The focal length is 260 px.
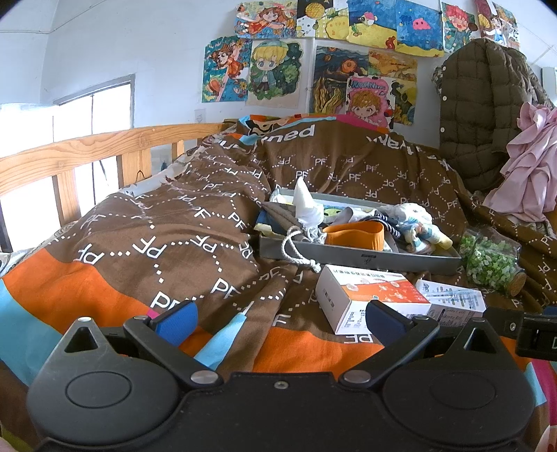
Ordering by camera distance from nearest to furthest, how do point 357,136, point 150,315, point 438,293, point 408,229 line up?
point 150,315
point 438,293
point 408,229
point 357,136

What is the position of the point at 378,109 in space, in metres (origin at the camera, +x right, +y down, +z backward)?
(0.473, -0.638, -1.091)

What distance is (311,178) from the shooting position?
671 millimetres

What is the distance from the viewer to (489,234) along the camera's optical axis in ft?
1.301

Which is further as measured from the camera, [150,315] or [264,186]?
[264,186]

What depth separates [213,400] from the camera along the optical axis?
52 mm

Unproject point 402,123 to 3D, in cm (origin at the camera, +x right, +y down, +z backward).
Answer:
(59.9, -58.0, -110.4)

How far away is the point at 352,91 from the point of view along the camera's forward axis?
107.9 cm

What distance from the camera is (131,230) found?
257 millimetres

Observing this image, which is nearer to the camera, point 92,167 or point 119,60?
point 119,60

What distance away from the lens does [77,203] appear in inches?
14.43

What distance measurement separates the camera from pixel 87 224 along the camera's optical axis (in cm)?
24.5

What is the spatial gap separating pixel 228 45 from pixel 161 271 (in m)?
1.320

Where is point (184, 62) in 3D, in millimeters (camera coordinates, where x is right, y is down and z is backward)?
(-533, -972, -1107)

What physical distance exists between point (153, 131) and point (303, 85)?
0.838 m

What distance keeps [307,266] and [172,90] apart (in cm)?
135.3

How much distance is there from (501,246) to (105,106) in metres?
2.033

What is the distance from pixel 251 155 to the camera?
0.736 meters

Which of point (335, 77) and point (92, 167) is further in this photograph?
point (92, 167)

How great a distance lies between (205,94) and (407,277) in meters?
1.295

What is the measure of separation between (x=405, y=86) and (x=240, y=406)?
4.614ft

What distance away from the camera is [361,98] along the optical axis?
1.084 meters

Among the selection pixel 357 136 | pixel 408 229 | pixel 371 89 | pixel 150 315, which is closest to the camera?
pixel 150 315
